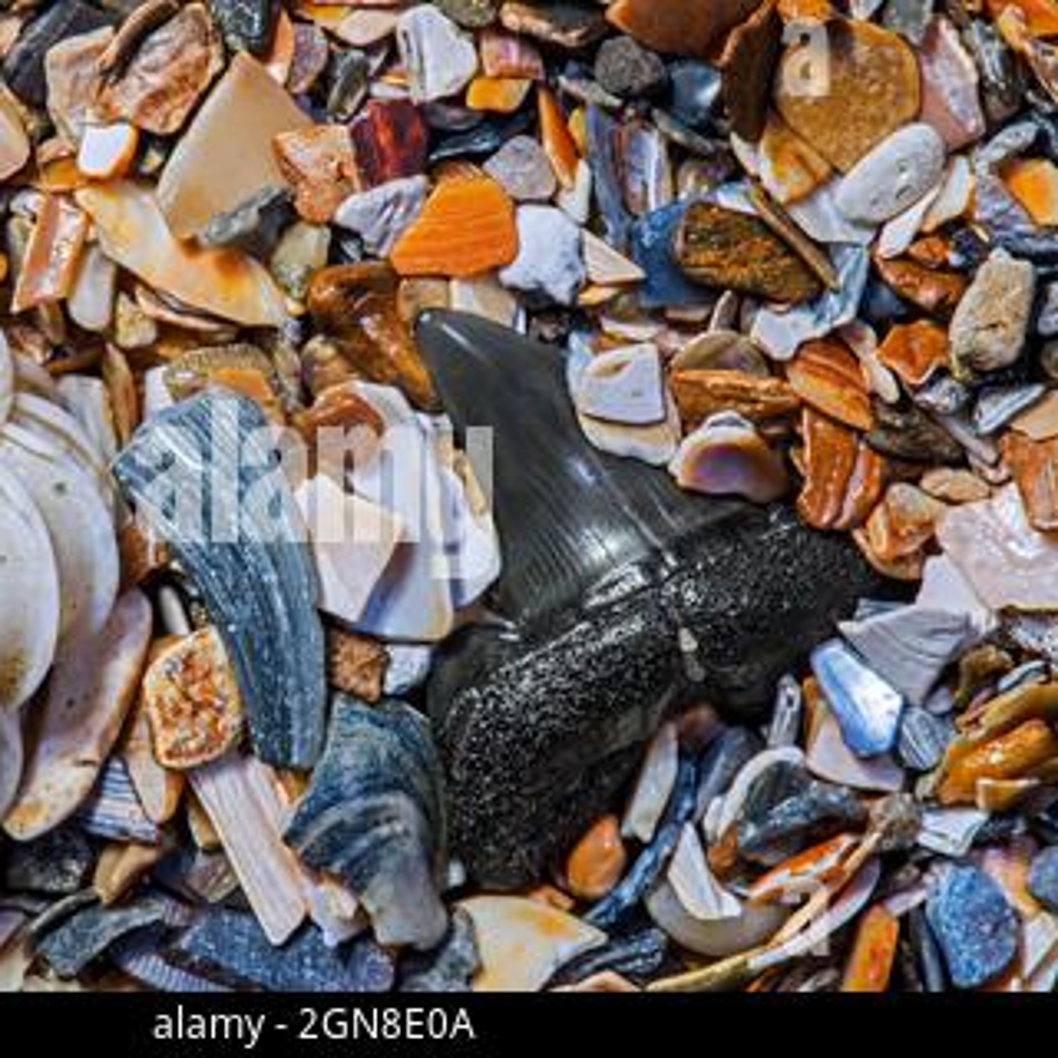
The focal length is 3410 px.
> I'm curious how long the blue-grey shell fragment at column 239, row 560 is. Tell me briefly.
Looks like 0.6 in.
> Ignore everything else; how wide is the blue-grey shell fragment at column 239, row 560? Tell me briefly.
Something like 0.2 in.
